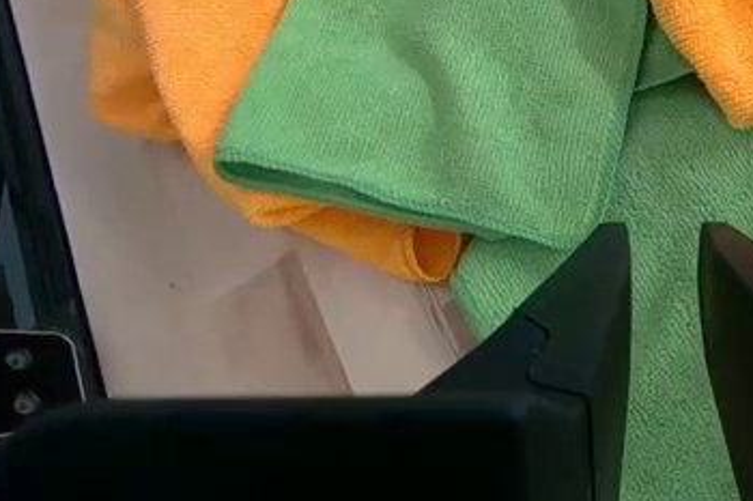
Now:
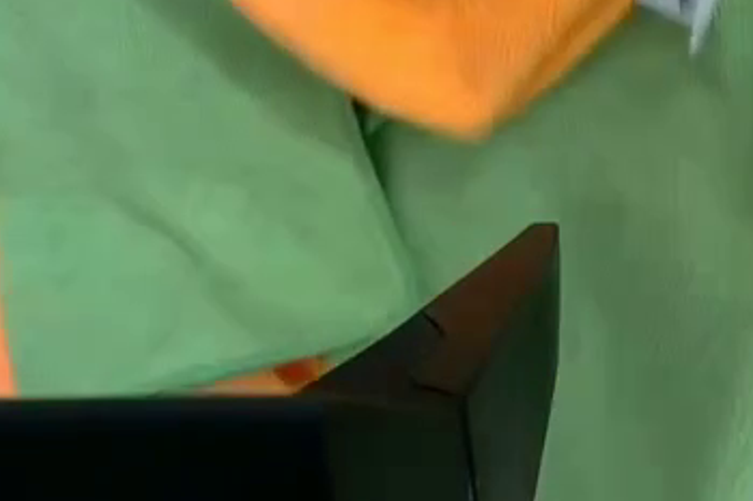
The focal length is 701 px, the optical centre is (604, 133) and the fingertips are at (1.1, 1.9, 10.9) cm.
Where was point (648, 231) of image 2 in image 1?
out of view
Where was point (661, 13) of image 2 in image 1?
out of view
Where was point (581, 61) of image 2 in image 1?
out of view
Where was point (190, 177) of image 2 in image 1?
[480, 45]
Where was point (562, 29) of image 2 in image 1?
out of view
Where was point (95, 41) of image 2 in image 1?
out of view
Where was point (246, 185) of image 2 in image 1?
[518, 73]
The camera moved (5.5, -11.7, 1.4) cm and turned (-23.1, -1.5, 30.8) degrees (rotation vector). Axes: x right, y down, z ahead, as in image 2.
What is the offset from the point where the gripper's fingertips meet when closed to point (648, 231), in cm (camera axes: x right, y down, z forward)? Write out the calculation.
Match in image 1: out of view, so can't triangulate
Estimated depth ~ 18.0 cm
Right of the camera = (x - centre x) * depth / focal length = (648 - 604) * 18.0 / 701 = 1.1 cm
Down from the camera = (y - centre y) * depth / focal length = (231 - 133) * 18.0 / 701 = 2.5 cm
From the fingertips = (right, down, depth) - fingertips = (1.1, 2.5, 18.0) - (1.1, 1.9, 10.9) = (0.0, 0.6, 7.1) cm
Between the fingers? no
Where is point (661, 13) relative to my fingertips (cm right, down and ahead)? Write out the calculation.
Match in image 1: out of view, so can't triangulate
Estimated depth ~ 18.2 cm
Right of the camera = (x - centre x) * depth / focal length = (661 - 604) * 18.2 / 701 = 1.5 cm
Down from the camera = (y - centre y) * depth / focal length = (13 - 133) * 18.2 / 701 = -3.1 cm
From the fingertips = (right, down, depth) - fingertips = (1.5, -3.1, 18.2) - (1.1, 1.9, 10.9) = (0.4, -5.0, 7.3) cm
Between the fingers? no
